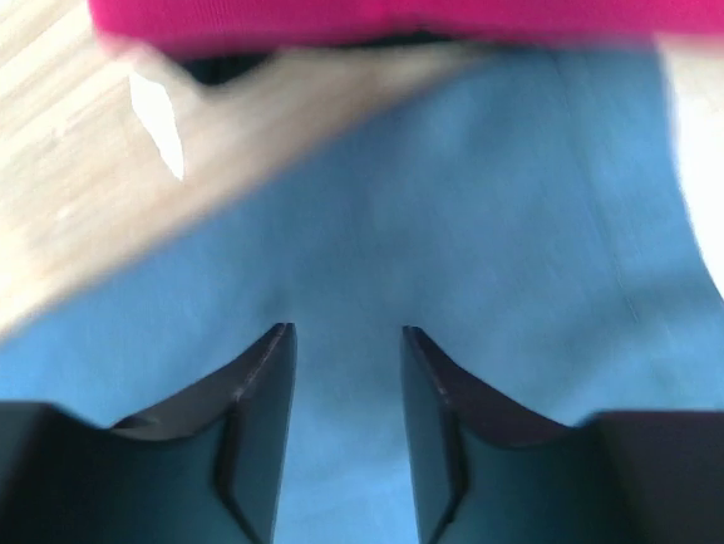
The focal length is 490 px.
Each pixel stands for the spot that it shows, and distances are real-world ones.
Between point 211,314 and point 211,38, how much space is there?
0.10m

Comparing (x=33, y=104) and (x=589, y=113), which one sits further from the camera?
(x=33, y=104)

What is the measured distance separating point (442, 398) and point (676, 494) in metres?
0.06

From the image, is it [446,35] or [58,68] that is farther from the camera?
[58,68]

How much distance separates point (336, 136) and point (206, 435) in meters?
0.10

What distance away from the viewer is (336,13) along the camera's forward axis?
9.8cm

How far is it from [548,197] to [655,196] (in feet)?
0.09

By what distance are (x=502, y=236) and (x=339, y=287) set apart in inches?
2.10

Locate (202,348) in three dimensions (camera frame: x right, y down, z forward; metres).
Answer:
(-0.058, 0.028, 0.176)

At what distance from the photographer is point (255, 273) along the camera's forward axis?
163 millimetres

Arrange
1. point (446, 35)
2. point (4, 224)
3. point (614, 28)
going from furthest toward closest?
point (4, 224) → point (446, 35) → point (614, 28)

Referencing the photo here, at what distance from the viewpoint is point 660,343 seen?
5.96 inches

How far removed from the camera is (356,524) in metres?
0.19

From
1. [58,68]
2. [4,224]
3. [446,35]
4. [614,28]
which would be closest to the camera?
[614,28]

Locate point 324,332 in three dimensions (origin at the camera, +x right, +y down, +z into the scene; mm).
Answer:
(-13, 20, 167)

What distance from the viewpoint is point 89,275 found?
173 mm

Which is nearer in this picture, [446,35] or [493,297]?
[446,35]

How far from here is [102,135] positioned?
0.15 m

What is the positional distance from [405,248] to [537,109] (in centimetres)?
5.4

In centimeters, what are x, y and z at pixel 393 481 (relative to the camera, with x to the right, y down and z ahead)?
(1.2, 7.9, 18.3)

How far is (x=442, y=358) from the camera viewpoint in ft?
0.37

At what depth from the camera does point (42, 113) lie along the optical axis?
156mm

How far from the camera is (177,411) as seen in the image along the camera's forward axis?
0.08m
